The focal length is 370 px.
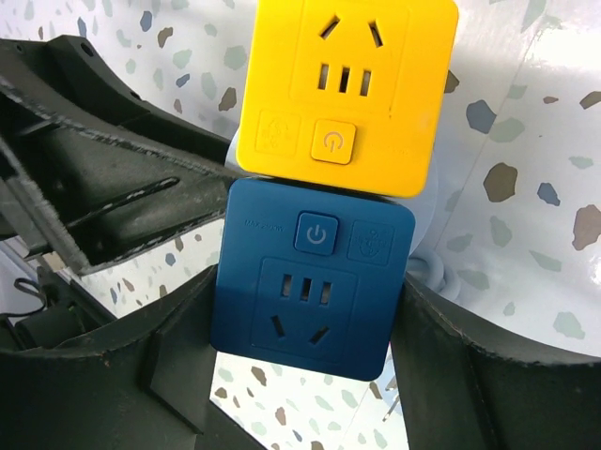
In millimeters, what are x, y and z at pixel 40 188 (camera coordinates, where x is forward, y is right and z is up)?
(144, -106, 17)

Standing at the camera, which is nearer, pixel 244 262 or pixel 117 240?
pixel 244 262

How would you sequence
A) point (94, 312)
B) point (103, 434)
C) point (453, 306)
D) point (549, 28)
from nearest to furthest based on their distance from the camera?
point (103, 434) → point (453, 306) → point (549, 28) → point (94, 312)

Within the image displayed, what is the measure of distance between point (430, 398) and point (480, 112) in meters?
0.14

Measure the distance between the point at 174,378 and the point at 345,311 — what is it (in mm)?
52

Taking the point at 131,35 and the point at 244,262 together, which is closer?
the point at 244,262

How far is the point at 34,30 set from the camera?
1.171 ft

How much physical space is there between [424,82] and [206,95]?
19.9 cm

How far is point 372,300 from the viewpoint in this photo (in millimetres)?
115

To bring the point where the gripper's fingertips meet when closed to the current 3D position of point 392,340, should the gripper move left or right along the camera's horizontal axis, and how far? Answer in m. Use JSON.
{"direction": "right", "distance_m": 0.032}

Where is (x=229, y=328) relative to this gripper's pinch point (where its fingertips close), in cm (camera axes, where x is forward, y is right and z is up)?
(-3.0, -2.4, -1.4)

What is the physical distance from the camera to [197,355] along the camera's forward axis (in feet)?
0.36

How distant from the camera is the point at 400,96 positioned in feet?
0.33

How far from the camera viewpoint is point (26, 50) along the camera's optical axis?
6.60 inches

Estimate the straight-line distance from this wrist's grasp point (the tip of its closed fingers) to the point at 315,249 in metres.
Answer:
0.04

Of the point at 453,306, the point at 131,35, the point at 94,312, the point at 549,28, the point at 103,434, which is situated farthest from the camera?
the point at 94,312

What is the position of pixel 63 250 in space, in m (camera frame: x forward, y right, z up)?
(0.155, -0.103, -0.008)

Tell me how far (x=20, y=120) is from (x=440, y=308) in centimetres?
16.6

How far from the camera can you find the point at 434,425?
89mm

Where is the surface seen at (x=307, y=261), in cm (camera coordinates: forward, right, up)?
(11.3, 0.0, -0.9)

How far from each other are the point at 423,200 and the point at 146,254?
0.30 meters

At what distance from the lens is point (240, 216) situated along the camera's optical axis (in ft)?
0.37

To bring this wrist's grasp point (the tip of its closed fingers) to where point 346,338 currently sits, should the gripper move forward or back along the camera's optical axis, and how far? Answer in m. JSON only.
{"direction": "back", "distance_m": 0.032}

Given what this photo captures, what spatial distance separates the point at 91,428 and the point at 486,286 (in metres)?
0.19

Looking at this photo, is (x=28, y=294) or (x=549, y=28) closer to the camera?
(x=549, y=28)

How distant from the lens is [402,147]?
10.3cm

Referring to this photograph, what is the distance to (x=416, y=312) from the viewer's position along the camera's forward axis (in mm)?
104
